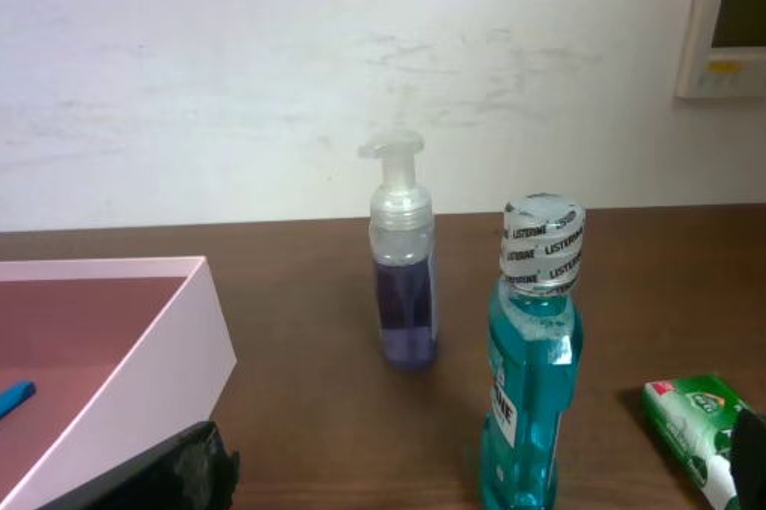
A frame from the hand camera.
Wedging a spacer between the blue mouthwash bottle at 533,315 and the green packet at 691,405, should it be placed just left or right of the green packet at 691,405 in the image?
left

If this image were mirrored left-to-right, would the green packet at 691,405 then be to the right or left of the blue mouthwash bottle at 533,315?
left

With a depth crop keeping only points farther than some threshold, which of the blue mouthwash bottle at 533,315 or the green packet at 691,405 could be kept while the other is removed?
the green packet

